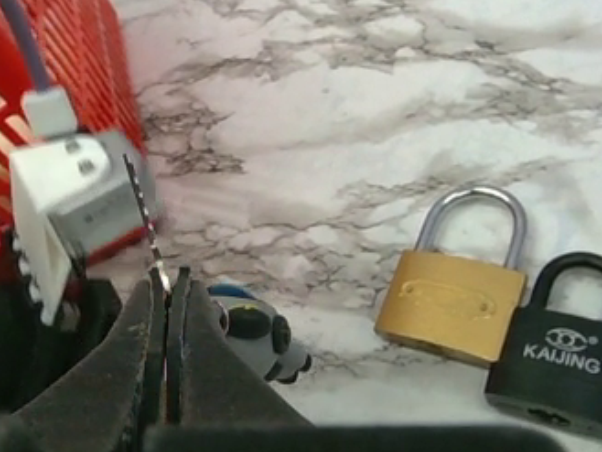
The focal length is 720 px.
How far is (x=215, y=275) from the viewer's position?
467mm

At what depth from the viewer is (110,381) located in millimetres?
90

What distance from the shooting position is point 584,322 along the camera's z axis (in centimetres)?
35.2

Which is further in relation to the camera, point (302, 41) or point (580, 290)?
point (302, 41)

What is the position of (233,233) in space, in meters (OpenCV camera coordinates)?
(-0.046, 0.005, 0.479)

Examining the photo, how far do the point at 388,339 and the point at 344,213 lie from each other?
9.0 cm

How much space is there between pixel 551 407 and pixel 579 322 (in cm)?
4.3

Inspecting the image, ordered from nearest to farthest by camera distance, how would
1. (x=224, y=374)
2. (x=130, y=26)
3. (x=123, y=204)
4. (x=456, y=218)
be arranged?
(x=224, y=374) < (x=123, y=204) < (x=456, y=218) < (x=130, y=26)

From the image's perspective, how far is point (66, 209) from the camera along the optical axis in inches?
10.05

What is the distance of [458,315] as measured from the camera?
1.255 ft

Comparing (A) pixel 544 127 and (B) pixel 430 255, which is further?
(A) pixel 544 127

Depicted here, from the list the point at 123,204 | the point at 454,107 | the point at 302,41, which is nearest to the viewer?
the point at 123,204

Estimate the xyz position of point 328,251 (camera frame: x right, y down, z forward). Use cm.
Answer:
(1.6, 1.5, 44.7)

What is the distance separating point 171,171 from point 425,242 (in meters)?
0.202

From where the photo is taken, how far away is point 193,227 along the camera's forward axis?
493 millimetres

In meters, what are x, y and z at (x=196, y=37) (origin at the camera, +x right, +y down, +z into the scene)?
(-0.088, -0.158, 0.594)

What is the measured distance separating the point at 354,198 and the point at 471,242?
0.259 feet

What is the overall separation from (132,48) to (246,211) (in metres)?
0.227

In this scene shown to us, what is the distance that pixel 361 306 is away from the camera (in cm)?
42.1

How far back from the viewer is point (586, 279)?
38.6 centimetres

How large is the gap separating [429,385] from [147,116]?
0.311 m

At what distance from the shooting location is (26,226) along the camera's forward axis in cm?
27.0

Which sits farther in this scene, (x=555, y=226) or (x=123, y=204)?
(x=555, y=226)
